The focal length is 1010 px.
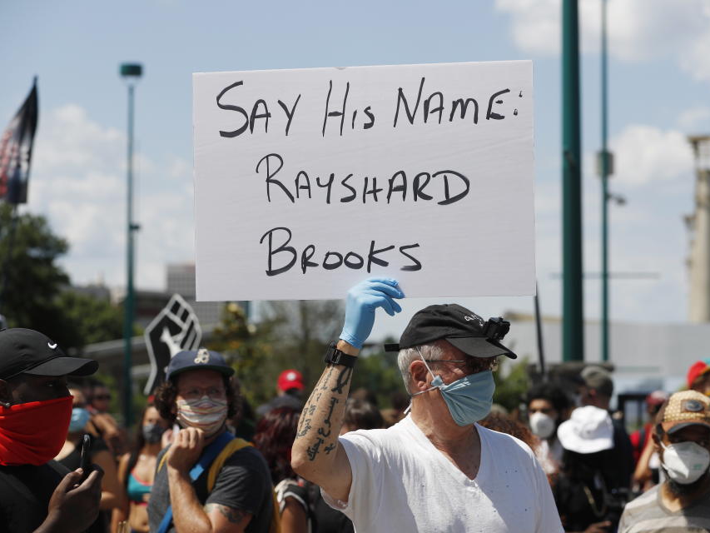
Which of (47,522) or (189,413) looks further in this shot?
(189,413)

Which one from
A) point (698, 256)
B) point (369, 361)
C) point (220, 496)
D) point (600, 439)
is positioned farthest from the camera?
point (698, 256)

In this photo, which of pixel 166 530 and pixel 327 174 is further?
pixel 166 530

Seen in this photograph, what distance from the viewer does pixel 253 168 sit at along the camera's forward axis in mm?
3452

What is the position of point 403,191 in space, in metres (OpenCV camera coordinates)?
(0.16, -0.25, 3.41)

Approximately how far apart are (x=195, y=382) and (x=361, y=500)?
1.71 m

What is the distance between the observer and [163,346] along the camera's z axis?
9030 millimetres

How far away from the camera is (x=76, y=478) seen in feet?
10.2

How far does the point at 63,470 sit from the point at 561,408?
4482mm

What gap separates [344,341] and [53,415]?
3.39 feet

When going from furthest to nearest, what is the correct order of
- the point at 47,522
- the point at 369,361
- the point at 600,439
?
the point at 369,361 > the point at 600,439 > the point at 47,522

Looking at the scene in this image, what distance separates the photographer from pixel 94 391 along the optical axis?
29.7ft

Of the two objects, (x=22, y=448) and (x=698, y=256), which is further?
(x=698, y=256)

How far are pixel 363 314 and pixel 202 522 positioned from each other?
5.02 feet

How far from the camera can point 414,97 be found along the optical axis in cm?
344

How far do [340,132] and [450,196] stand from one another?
439mm

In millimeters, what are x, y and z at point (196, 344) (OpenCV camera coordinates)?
(-1417, 698, 9037)

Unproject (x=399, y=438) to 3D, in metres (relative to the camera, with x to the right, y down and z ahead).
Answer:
(0.14, 0.54, 3.16)

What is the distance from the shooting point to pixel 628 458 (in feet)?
22.3

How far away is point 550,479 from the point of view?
5879 millimetres

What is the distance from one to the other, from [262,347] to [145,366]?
1772 inches

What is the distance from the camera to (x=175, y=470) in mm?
4210

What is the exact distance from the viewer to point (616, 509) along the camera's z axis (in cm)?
643
